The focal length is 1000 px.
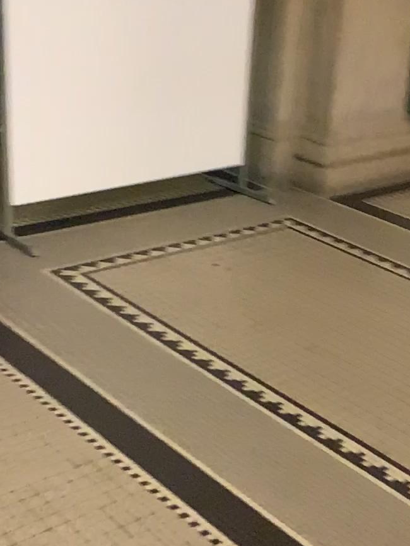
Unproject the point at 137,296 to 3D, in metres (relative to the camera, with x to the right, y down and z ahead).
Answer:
(-0.23, 0.08, 3.52)

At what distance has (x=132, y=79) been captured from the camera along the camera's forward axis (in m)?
4.14

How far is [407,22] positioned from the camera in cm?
472

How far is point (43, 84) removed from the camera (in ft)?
12.9

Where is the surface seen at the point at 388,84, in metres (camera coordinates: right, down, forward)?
(0.89, -0.92, 4.83)

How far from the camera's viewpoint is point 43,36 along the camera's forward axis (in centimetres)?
386

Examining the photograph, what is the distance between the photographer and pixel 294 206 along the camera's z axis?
4529mm

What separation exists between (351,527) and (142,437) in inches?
24.1

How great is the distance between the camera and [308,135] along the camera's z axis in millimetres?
4790

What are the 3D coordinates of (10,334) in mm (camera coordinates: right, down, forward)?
(-615, 193, 3197)

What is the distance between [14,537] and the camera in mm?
2259

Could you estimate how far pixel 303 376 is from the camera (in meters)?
3.04

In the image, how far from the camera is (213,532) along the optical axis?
2317mm
